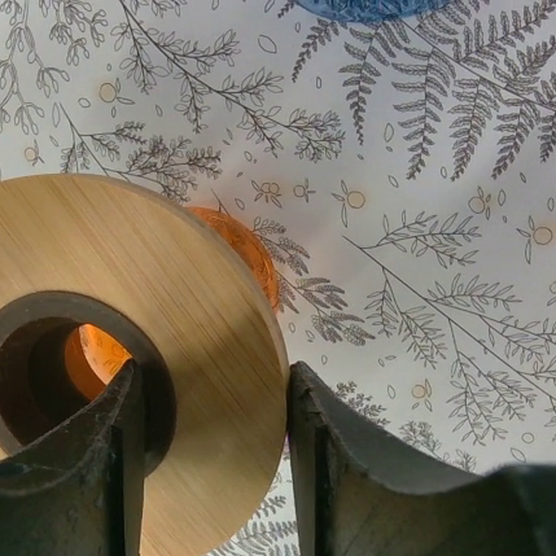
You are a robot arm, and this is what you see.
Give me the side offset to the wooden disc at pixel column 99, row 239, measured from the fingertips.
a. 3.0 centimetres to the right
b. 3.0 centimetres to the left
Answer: b
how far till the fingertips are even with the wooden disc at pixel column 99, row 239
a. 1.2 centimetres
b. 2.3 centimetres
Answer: a
